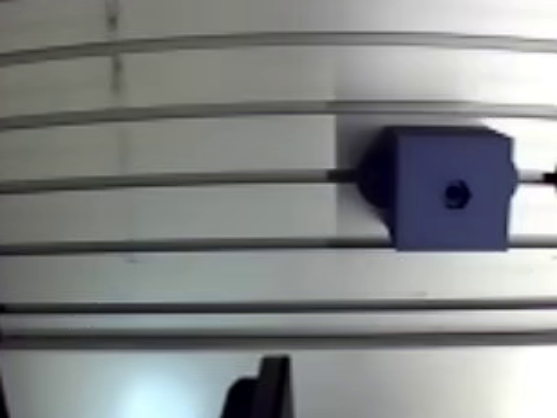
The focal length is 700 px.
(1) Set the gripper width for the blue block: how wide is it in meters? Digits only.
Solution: 0.079
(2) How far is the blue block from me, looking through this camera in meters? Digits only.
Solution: 0.429
